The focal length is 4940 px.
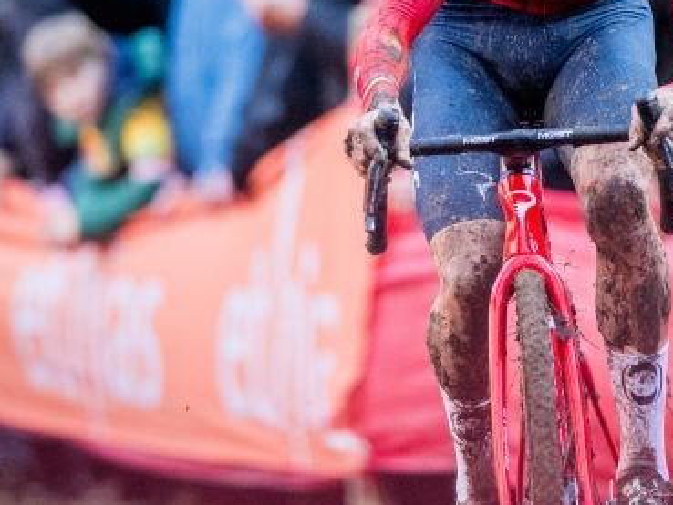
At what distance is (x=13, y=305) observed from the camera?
88.7 ft

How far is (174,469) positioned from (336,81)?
3496 millimetres

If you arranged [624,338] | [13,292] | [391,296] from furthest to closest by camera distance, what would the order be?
[13,292]
[391,296]
[624,338]

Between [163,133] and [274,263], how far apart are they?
2.30 metres

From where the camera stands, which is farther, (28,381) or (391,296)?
(28,381)

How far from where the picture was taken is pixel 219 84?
23580 millimetres

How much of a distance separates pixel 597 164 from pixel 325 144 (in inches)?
346

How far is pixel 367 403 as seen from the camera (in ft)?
71.2

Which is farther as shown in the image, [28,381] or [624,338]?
[28,381]

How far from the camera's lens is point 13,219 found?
89.6ft

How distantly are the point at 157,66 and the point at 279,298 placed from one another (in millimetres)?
2424

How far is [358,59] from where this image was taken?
13416mm

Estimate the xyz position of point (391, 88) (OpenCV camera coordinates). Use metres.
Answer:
(0.15, -0.44, 13.11)

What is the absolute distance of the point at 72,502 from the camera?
27029 millimetres

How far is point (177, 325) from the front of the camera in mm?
24092

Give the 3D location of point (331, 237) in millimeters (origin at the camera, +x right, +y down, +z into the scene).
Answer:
(-24, -65, 22084)

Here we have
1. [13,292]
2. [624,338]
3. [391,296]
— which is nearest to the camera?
[624,338]

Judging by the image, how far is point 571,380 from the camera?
42.8ft

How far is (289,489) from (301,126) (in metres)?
1.96

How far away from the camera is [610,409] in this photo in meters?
16.4

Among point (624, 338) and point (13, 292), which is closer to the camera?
point (624, 338)

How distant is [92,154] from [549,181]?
6958mm

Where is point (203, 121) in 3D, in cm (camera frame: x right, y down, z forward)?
(-65, -64, 2399)
